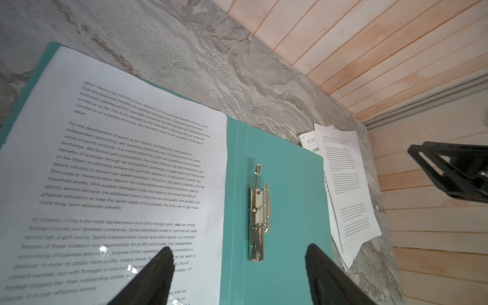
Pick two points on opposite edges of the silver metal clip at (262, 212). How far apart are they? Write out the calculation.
Actual size ≈ 3.3 cm
Endpoints: (249, 212), (270, 213)
Size in the image = sqrt((270 - 249)^2 + (213 - 212)^2) = 21 px
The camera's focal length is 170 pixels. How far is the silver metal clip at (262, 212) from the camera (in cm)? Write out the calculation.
Depth = focal length * actual size / size in the image = 170 * 3.3 / 21 = 26.7 cm
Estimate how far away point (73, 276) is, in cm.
14.3
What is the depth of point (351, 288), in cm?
6.3
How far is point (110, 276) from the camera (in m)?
0.156
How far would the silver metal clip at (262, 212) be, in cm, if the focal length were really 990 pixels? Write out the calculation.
Depth = focal length * actual size / size in the image = 990 * 3.3 / 21 = 155.6 cm
